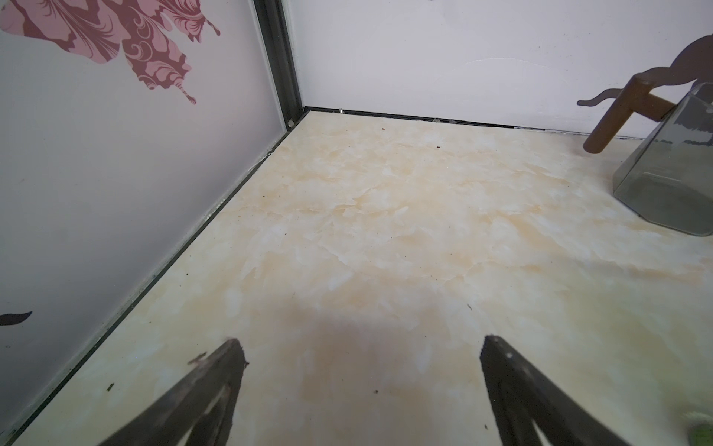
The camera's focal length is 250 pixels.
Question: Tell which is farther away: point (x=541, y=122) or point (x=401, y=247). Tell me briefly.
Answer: Point (x=541, y=122), it's more distant.

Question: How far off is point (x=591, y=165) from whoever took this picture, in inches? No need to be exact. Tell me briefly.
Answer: Roughly 12 in.

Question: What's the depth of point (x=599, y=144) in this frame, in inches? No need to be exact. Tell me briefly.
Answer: It's roughly 11 in from the lens.

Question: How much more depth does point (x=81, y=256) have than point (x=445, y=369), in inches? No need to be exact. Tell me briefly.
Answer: Depth difference is 2 in.

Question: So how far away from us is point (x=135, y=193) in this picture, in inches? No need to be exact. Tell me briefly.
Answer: The depth is 10 in.

